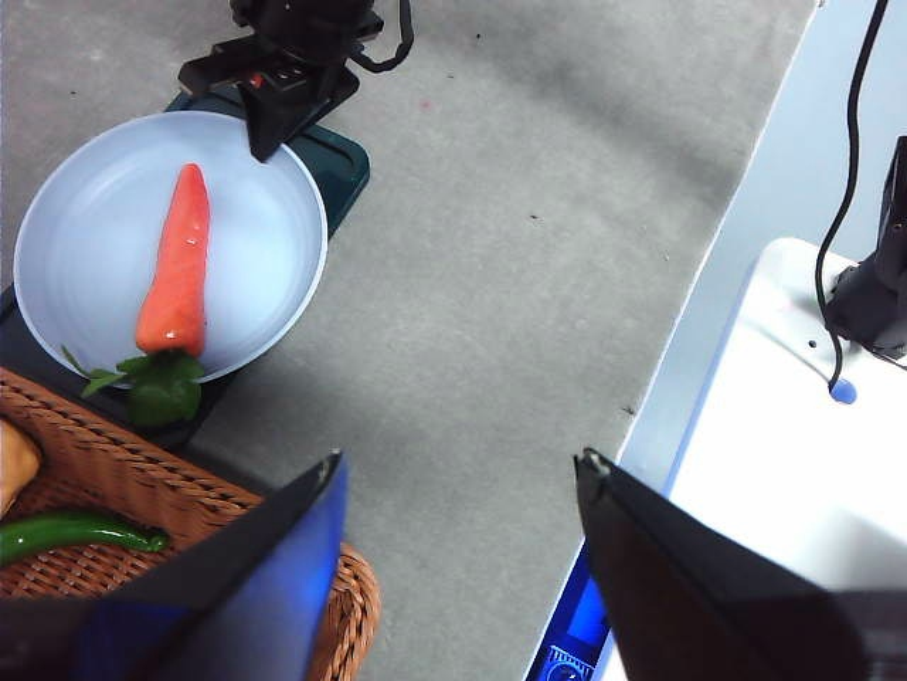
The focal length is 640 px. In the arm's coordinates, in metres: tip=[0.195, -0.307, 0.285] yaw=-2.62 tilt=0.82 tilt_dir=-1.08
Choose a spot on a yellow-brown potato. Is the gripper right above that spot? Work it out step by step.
Yellow-brown potato: pixel (20, 454)
Spot straight below the gripper: (451, 594)
Error right in the image ≈ -0.235 m
Error up in the image ≈ 0.068 m
Image right, in the arm's axes = (cos(yaw), sin(yaw)) = (cos(-2.62), sin(-2.62)) = (-0.867, -0.498)
Image up, in the arm's axes = (-sin(yaw), cos(yaw)) = (0.498, -0.867)
Move = error right * image right + error up * image up = -0.235 * (-0.867, -0.498) + 0.068 * (0.498, -0.867) = (0.238, 0.058) m
New position = tip + move = (0.195, -0.307) + (0.238, 0.058) = (0.433, -0.249) m
Length of the move = sqrt(0.238^2 + 0.058^2) = 0.245 m
Lined up (within 0.02 m)? 0.245 >= 0.02, so no
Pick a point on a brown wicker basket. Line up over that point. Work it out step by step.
Brown wicker basket: pixel (95, 464)
Spot straight below the gripper: (451, 594)
Error right in the image ≈ -0.193 m
Error up in the image ≈ 0.063 m
Image right, in the arm's axes = (cos(yaw), sin(yaw)) = (cos(-2.62), sin(-2.62)) = (-0.867, -0.498)
Image up, in the arm's axes = (-sin(yaw), cos(yaw)) = (0.498, -0.867)
Move = error right * image right + error up * image up = -0.193 * (-0.867, -0.498) + 0.063 * (0.498, -0.867) = (0.199, 0.041) m
New position = tip + move = (0.195, -0.307) + (0.199, 0.041) = (0.394, -0.266) m
Length of the move = sqrt(0.199^2 + 0.041^2) = 0.203 m
Already lined up (within 0.02 m)? 0.203 >= 0.02, so no
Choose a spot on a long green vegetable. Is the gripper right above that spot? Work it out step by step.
Long green vegetable: pixel (38, 532)
Spot straight below the gripper: (451, 594)
Error right in the image ≈ -0.221 m
Error up in the image ≈ 0.029 m
Image right, in the arm's axes = (cos(yaw), sin(yaw)) = (cos(-2.62), sin(-2.62)) = (-0.867, -0.498)
Image up, in the arm's axes = (-sin(yaw), cos(yaw)) = (0.498, -0.867)
Move = error right * image right + error up * image up = -0.221 * (-0.867, -0.498) + 0.029 * (0.498, -0.867) = (0.206, 0.085) m
New position = tip + move = (0.195, -0.307) + (0.206, 0.085) = (0.401, -0.222) m
Length of the move = sqrt(0.206^2 + 0.085^2) = 0.223 m
Lined up (within 0.02 m)? 0.223 >= 0.02, so no
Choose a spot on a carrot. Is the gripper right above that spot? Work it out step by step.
Carrot: pixel (172, 315)
Spot straight below the gripper: (451, 594)
Error right in the image ≈ -0.172 m
Error up in the image ≈ 0.158 m
Image right, in the arm's axes = (cos(yaw), sin(yaw)) = (cos(-2.62), sin(-2.62)) = (-0.867, -0.498)
Image up, in the arm's axes = (-sin(yaw), cos(yaw)) = (0.498, -0.867)
Move = error right * image right + error up * image up = -0.172 * (-0.867, -0.498) + 0.158 * (0.498, -0.867) = (0.228, -0.051) m
New position = tip + move = (0.195, -0.307) + (0.228, -0.051) = (0.423, -0.358) m
Length of the move = sqrt(0.228^2 + (-0.051)^2) = 0.234 m
Lined up (within 0.02 m)? 0.234 >= 0.02, so no
